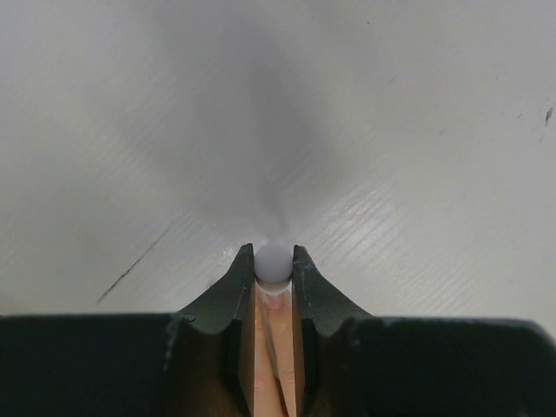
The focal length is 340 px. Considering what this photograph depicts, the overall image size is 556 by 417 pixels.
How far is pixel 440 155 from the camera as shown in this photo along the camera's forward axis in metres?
0.159

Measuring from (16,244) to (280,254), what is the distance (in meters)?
0.139

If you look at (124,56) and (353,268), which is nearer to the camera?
(124,56)

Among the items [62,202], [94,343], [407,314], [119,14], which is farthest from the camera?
[407,314]

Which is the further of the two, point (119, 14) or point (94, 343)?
point (119, 14)

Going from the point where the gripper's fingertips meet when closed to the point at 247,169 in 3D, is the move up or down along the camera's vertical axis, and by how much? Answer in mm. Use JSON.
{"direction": "up", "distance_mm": 38}

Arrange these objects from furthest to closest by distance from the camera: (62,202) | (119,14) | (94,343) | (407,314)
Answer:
(407,314), (62,202), (119,14), (94,343)

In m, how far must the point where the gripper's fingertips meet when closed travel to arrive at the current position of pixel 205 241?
0.041

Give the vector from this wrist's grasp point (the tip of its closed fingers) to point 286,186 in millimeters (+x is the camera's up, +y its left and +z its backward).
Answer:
(30, -5, -13)

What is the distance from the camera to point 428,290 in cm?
18.0

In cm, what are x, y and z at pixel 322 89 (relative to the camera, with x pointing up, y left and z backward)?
(5.4, -1.9, -14.9)

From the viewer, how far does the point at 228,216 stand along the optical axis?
166 millimetres

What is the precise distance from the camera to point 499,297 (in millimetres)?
182

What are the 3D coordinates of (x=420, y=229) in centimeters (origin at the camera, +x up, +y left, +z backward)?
(-0.8, -7.1, -17.0)

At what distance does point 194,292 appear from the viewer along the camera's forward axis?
17.9 cm

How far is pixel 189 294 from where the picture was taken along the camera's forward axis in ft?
0.588

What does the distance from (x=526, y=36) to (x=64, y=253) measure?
0.775 ft

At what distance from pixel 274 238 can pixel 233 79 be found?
0.076 meters

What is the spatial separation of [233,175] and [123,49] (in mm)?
70

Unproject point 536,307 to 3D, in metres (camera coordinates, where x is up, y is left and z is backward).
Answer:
(-0.051, -0.141, -0.185)

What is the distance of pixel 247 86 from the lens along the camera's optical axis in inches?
5.84

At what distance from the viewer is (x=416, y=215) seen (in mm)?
167

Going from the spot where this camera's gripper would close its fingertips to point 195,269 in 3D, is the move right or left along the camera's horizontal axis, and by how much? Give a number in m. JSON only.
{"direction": "left", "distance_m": 0.041}

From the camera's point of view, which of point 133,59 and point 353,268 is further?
point 353,268

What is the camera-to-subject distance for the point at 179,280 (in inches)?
6.95

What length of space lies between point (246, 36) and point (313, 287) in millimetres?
108

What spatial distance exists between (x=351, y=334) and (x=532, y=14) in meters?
0.173
